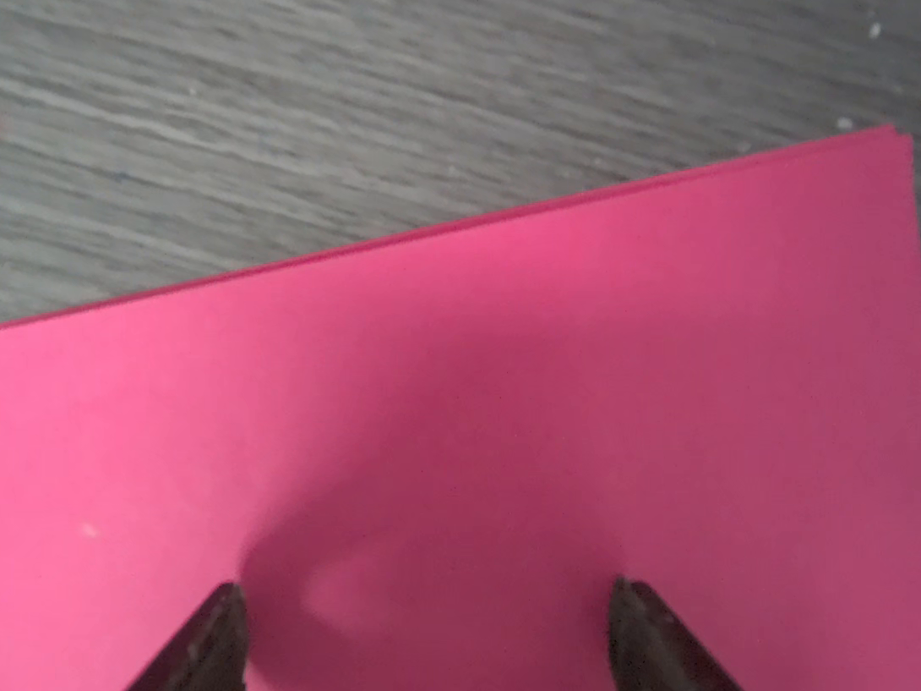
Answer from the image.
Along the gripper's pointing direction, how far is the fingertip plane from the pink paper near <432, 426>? 9 millimeters
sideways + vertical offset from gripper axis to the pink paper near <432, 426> left: 3 millimeters / up: 29 millimeters
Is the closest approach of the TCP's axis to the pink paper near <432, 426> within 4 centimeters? yes
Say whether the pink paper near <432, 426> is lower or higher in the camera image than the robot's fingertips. higher
